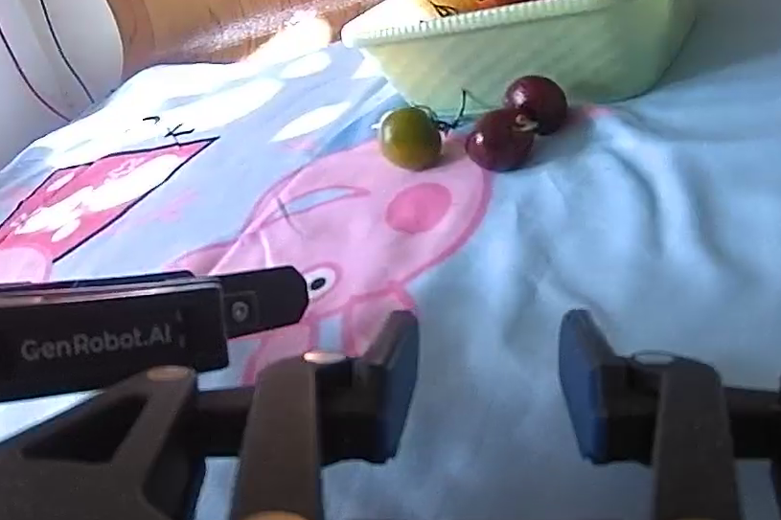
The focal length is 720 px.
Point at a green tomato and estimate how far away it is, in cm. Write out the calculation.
Pixel: (405, 134)
Opposite edges: (379, 138), (442, 138)
Apparent size = 442 - 379 = 63 px
Real size ≈ 2.8 cm
Distance from the camera = focal length · real size / apparent size = 720 · 2.8 / 63 = 32.0 cm
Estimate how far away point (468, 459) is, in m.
0.164
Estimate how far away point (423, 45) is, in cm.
32.7
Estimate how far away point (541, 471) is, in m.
0.154
